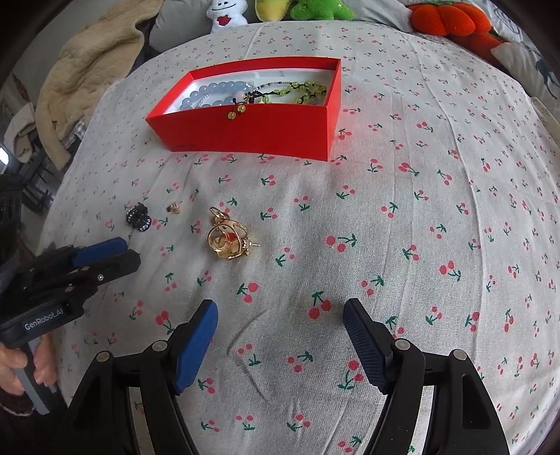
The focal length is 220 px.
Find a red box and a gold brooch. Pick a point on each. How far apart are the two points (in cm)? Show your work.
Red box: at (275, 128), depth ≈ 14.5 cm
Gold brooch: at (228, 240), depth ≈ 14.2 cm
Difference in the image plane ≈ 9.0 cm
Depth difference = 14.5 - 14.2 = 0.3 cm
Straight-line distance = sqrt(difference in the image plane^2 + depth difference^2) = sqrt(9.0^2 + 0.3^2) = 9.0 cm
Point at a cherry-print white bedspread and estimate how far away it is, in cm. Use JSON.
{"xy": [430, 215], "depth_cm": 12.7}
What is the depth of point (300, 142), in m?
0.153
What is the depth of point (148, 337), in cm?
12.5
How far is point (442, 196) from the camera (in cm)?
12.9
